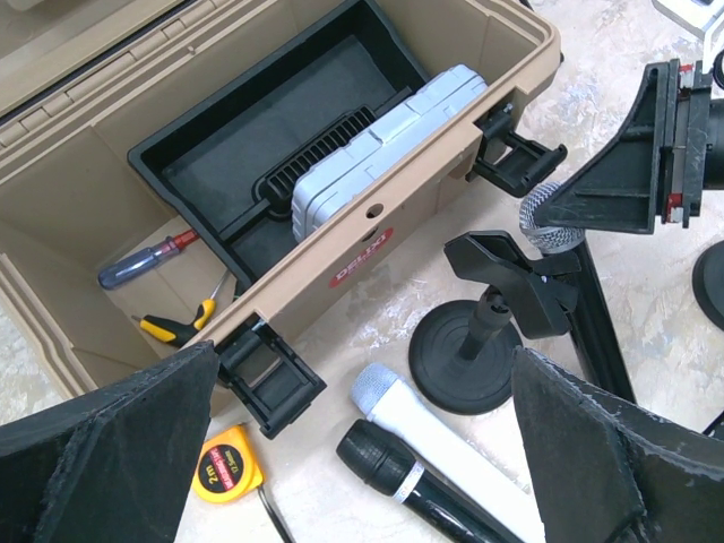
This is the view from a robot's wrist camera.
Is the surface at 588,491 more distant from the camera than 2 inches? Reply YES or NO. YES
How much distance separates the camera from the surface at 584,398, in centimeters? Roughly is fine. 10 centimeters
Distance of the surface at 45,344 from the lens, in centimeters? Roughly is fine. 32 centimeters
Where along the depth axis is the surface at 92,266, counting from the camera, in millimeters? 499 millimeters
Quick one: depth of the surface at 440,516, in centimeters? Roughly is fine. 39 centimeters
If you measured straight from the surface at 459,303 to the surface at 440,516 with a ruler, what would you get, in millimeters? 193 millimeters
